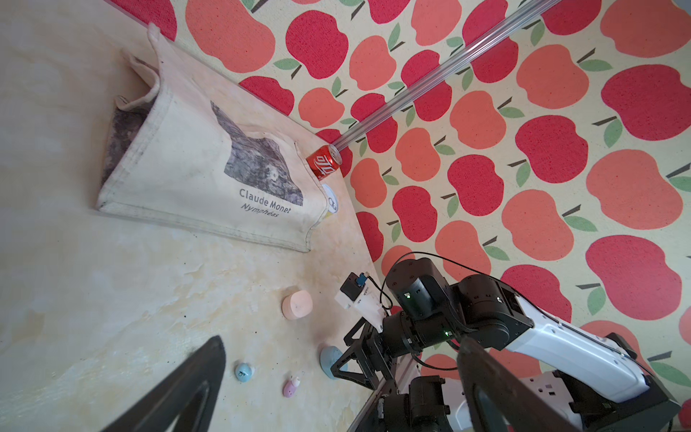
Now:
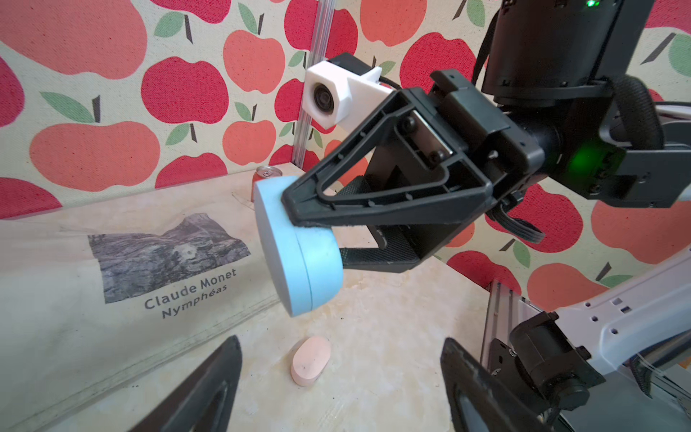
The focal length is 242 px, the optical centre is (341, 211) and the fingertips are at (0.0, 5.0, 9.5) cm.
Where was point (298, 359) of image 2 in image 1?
[294, 298]
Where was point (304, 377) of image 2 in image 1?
[293, 313]
